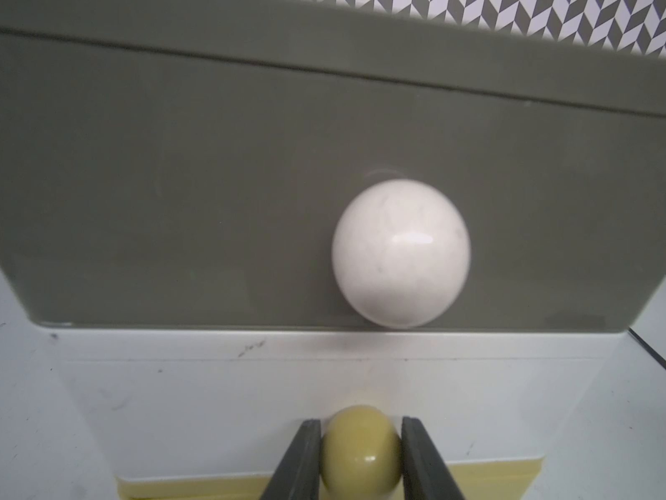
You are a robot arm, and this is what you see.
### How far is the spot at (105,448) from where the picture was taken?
9.8 cm

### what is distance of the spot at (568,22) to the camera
40.9 cm

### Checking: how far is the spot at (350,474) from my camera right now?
7.7 cm

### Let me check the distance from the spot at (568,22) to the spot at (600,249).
52.5 cm

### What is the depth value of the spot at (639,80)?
6.4 cm

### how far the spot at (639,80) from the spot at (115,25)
11.3 cm

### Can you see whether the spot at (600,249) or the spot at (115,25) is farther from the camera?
the spot at (600,249)

